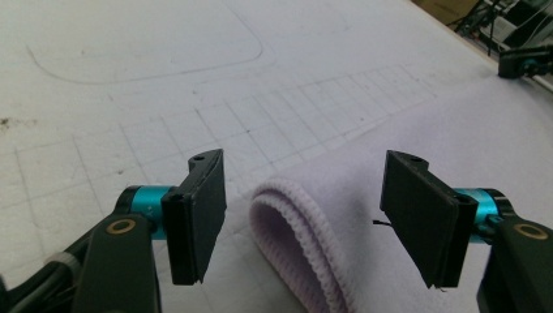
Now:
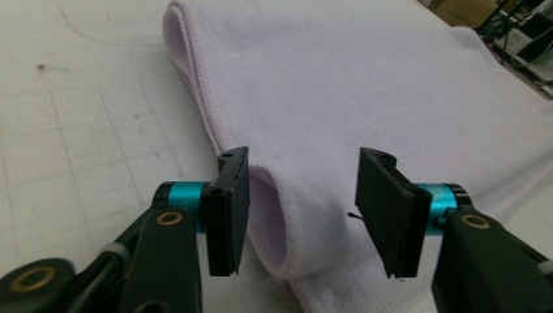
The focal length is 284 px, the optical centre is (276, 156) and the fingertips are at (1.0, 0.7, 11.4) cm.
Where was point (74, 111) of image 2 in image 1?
[46, 174]
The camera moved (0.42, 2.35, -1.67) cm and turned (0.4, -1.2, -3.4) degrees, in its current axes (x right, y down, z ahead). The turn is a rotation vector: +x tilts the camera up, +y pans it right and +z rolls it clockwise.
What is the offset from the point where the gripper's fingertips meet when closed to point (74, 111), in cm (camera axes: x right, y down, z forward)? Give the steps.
Same point in image 1: (46, 174)
Lens distortion: small
Corrected for the turn = (46, 174) rotated by (-0.4, 1.2, 3.4) degrees = (55, 162)
Disparity in y = 162 - 111 = 51 px
Pixels from centre = 162 - 156 = 6 px
Depth = (focal length * move down - pixels from centre * move ahead) / disparity = (284 * 2.35 - 6 * (-1.67)) / 51 = (667.4 - (-10.02)) / 51 = 677.42 / 51 = 13.3 cm
Right of the camera = (x - centre x) * depth / focal length = (74 - 276) * 13.3 / 284 = -9.5 cm
Down from the camera = (y - centre y) * depth / focal length = (111 - 156) * 13.3 / 284 = -2.1 cm
Offset = (right, down, depth) - fingertips = (-9.5, -2.1, 13.3) - (1.0, 0.7, 11.4) = (-10.5, -2.8, 1.9) cm
Between the fingers? no
